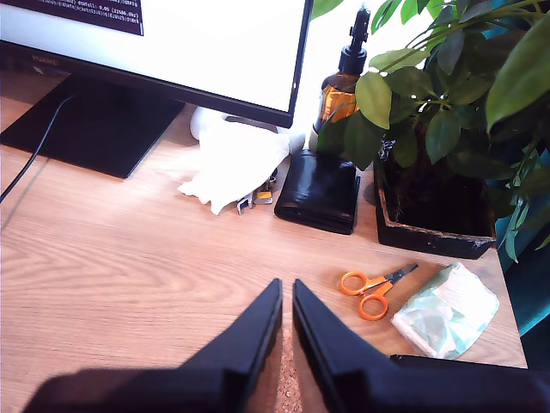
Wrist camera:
In the real scene, the spot at x=130, y=39 and the spot at x=10, y=348 are separated by 0.30 meters, point to point.
The estimated distance from the spot at x=195, y=264 to the spot at x=350, y=167 is 0.23 meters.
From the viewpoint of this photo, the spot at x=208, y=337 is 0.36 meters away.
Looking at the spot at x=195, y=264 and the spot at x=350, y=167, what sits nearer the lens is the spot at x=195, y=264.
In this image, the depth of the spot at x=88, y=130 is roughly 0.53 meters.
Ranking the spot at x=354, y=347 and the spot at x=130, y=39 by depth, the farther comes out as the spot at x=130, y=39.
